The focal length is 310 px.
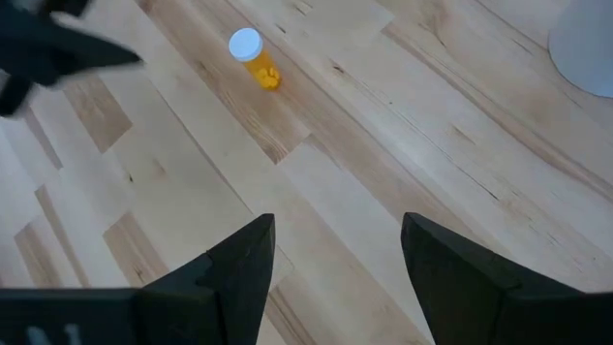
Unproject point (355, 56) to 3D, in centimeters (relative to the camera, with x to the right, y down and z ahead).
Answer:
(4.8, -11.1, 30.6)

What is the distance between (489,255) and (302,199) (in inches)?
8.53

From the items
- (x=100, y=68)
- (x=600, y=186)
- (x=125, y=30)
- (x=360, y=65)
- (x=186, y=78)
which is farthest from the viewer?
(x=125, y=30)

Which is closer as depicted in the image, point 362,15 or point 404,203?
point 404,203

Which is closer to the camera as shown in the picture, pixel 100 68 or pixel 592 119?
pixel 100 68

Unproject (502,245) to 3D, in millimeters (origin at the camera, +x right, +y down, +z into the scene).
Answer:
(148, 55, 238)

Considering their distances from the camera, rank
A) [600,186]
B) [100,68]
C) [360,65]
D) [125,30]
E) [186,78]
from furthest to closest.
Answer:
[125,30] → [186,78] → [360,65] → [600,186] → [100,68]

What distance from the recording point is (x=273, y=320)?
10.56 inches

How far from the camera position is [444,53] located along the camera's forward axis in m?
0.284

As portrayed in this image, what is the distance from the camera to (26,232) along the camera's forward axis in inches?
14.09

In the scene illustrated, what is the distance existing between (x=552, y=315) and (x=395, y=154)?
233 millimetres

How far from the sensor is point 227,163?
0.314 m

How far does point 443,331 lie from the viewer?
0.080 metres

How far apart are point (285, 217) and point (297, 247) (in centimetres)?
2.9

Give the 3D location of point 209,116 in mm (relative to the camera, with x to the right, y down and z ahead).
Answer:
(-100, -58, 331)

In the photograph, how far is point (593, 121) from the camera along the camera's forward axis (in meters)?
0.241

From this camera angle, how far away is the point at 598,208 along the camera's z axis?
8.94 inches

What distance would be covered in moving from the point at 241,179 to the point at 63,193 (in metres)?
0.218

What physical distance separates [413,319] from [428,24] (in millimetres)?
258

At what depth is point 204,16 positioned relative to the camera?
0.366m

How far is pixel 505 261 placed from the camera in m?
0.071

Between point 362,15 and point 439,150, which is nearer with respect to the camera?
point 439,150

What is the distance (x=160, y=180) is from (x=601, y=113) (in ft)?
1.287
